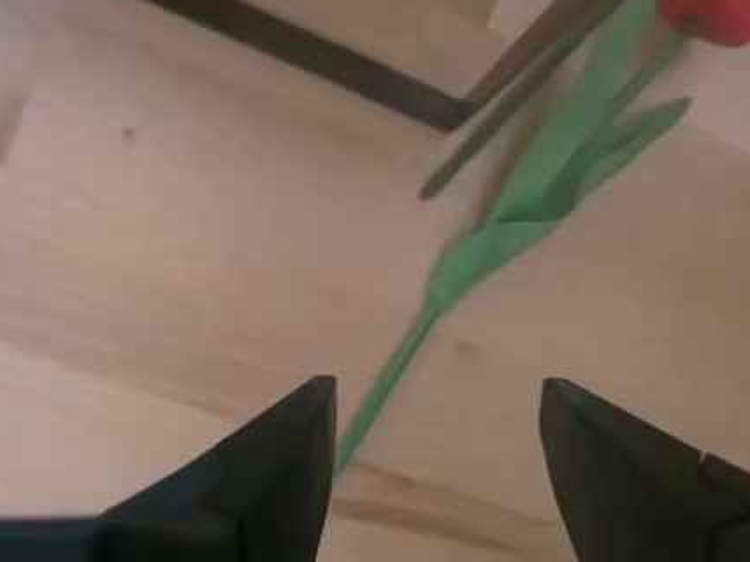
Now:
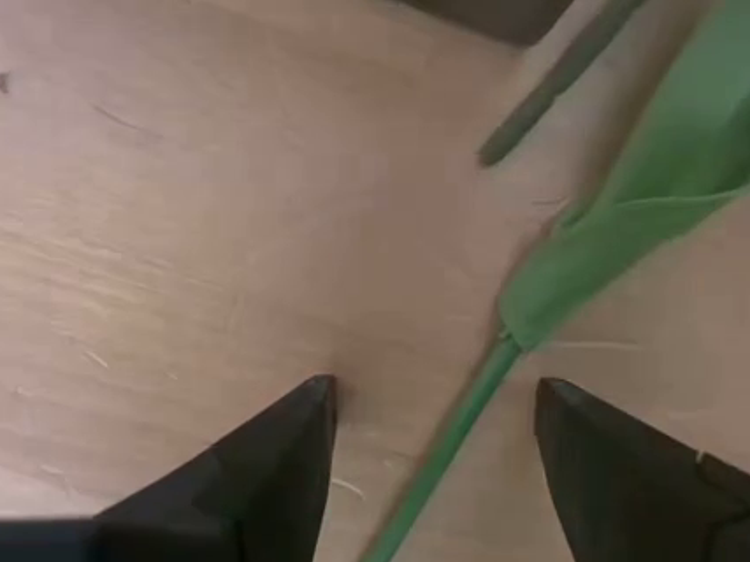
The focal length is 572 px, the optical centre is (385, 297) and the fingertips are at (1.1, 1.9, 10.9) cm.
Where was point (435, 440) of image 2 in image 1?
[389, 365]
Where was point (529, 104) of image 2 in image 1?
[450, 165]
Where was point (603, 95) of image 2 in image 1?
[493, 161]
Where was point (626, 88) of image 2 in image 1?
[503, 159]
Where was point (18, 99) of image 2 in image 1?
[138, 145]
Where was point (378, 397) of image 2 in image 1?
[354, 336]
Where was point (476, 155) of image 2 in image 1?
[417, 193]
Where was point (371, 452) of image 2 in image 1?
[348, 369]
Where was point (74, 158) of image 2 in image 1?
[170, 183]
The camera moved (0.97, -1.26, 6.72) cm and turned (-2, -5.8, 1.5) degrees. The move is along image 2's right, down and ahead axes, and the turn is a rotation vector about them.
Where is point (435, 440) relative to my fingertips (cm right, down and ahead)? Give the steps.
Match in image 1: (389, 365)
Lens distortion: small
Without the rotation = (389, 365) rotated by (2, 5.8, -1.5) degrees = (449, 344)
Shift in y = 344 - 440 = -96 px
Pixels from centre = 344 - 297 = 47 px
Depth = (focal length * move down - pixels from centre * move ahead) / shift = (572 * (-1.26) - 47 * 6.72) / (-96) = (-720.72 - 315.84) / (-96) = -1036.56 / (-96) = 10.8 cm
Right of the camera = (x - centre x) * depth / focal length = (435 - 385) * 10.8 / 572 = 0.9 cm
Down from the camera = (y - centre y) * depth / focal length = (440 - 297) * 10.8 / 572 = 2.7 cm
From the fingertips = (right, down, depth) - fingertips = (0.9, 2.7, 10.8) - (1.1, 1.9, 10.9) = (-0.2, 0.8, -0.1) cm
Between the fingers? yes
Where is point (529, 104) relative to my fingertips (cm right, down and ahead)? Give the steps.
Match in image 1: (450, 165)
Lens distortion: small
Without the rotation = (450, 165) rotated by (2, 5.8, -1.5) degrees = (507, 139)
Shift in y = 139 - 104 = 35 px
Pixels from centre = 139 - 297 = -158 px
Depth = (focal length * move down - pixels from centre * move ahead) / shift = (572 * (-1.26) - (-158) * 6.72) / 35 = (-720.72 - (-1061.76)) / 35 = 341.04 / 35 = 9.7 cm
Right of the camera = (x - centre x) * depth / focal length = (529 - 385) * 9.7 / 572 = 2.4 cm
Down from the camera = (y - centre y) * depth / focal length = (104 - 297) * 9.7 / 572 = -3.3 cm
From the fingertips = (right, down, depth) - fingertips = (2.4, -3.3, 9.7) - (1.1, 1.9, 10.9) = (1.3, -5.2, -1.2) cm
Between the fingers? no
